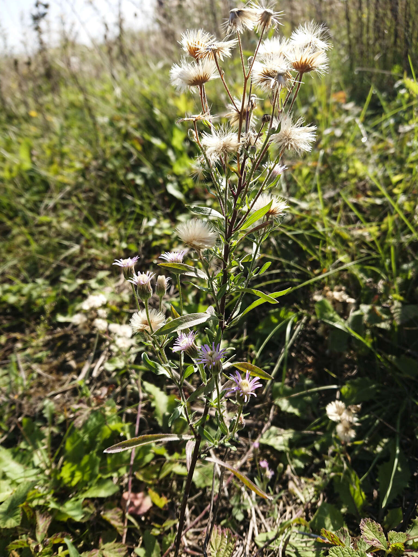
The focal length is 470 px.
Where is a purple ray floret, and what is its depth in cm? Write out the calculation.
Position in the image: (244, 386)
Opposite edges: (228, 391), (262, 385)
Span in pixels = √((262 − 228)² + (391 − 385)²) = 35 px
Real span ≈ 1.4 cm
Depth = focal length × real span / span in pixels = 470 × 1.4 / 35 = 18.8 cm
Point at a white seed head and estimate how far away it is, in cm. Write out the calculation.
Position in the image: (192, 73)
Opposite edges: (170, 78), (217, 70)
Span in pixels = √((217 − 170)² + (78 − 70)²) = 48 px
Real span ≈ 1.9 cm
Depth = focal length × real span / span in pixels = 470 × 1.9 / 48 = 18.6 cm
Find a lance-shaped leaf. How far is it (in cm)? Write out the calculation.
Position in the image: (145, 441)
Opposite edges: (103, 451), (190, 435)
Span in pixels = √((190 − 103)² + (451 − 435)²) = 88 px
Real span ≈ 3.7 cm
Depth = focal length × real span / span in pixels = 470 × 3.7 / 88 = 19.8 cm
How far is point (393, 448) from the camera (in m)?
0.262
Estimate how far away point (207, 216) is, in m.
0.195
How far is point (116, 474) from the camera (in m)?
0.264
